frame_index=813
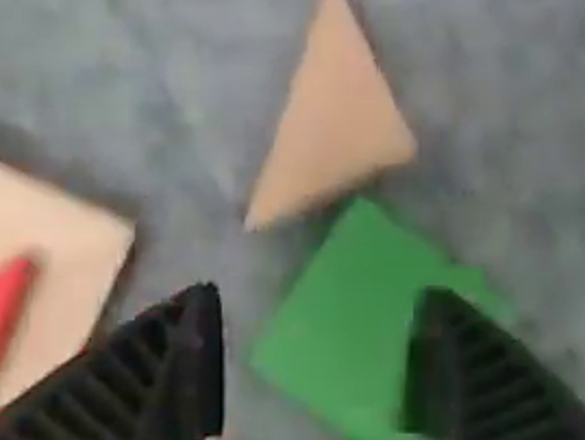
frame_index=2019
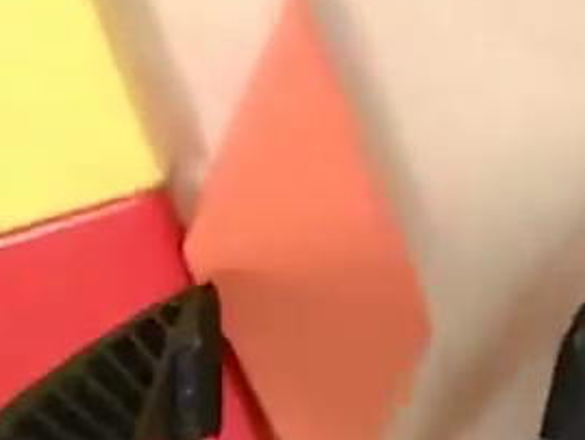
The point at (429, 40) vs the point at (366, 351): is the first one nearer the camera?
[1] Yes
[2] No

1

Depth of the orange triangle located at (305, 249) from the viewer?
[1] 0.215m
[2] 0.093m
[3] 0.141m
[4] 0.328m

3

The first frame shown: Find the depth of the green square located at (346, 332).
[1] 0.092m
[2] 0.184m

2

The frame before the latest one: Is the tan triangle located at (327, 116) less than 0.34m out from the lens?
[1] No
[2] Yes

2

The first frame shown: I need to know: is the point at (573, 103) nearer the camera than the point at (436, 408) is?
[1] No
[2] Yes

1

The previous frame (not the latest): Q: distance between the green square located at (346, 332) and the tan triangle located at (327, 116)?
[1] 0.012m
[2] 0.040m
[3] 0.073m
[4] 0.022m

2

